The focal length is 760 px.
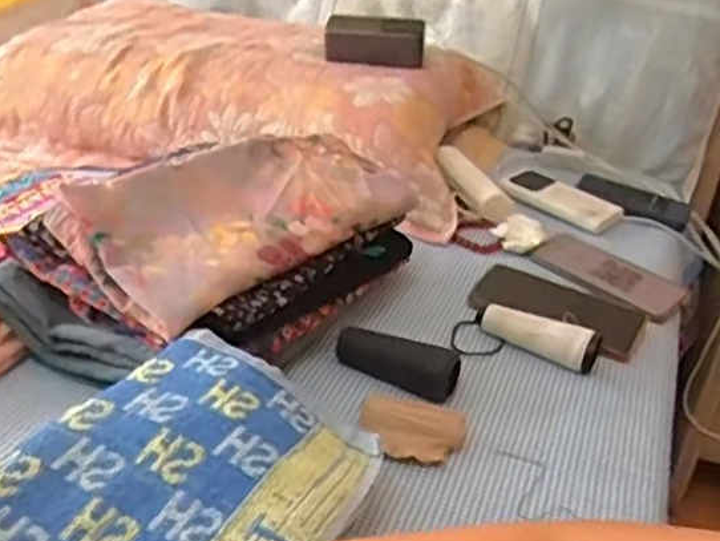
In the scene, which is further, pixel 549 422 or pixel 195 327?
pixel 549 422

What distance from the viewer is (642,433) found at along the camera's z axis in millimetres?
618

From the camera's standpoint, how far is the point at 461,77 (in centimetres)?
110.7

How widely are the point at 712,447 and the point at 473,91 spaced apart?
641 millimetres

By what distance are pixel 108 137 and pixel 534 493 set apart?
0.70m

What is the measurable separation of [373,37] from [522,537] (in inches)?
32.11

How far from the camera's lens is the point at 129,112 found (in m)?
0.97

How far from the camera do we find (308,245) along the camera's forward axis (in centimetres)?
63.3

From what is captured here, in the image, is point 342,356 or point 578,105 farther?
point 578,105

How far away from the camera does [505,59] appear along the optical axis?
1173mm

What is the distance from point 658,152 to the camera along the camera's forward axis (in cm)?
110.1

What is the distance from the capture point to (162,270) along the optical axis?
57.1cm

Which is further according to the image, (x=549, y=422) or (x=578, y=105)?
(x=578, y=105)

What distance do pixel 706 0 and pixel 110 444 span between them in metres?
1.00

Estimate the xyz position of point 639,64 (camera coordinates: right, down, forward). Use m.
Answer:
(0.398, -0.291, 1.107)

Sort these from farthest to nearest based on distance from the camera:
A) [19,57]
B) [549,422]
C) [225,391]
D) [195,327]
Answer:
[19,57]
[549,422]
[195,327]
[225,391]

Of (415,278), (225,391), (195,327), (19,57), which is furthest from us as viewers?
(19,57)

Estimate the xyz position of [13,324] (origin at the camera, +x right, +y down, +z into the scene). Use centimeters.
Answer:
(-27.5, 4.4, 60.5)

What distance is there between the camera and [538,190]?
96.8 centimetres

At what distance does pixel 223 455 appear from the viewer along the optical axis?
1.443ft

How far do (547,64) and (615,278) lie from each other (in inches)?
17.83

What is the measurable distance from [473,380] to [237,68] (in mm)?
551

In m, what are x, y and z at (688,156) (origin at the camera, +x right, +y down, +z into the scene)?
(0.472, -0.162, 1.106)
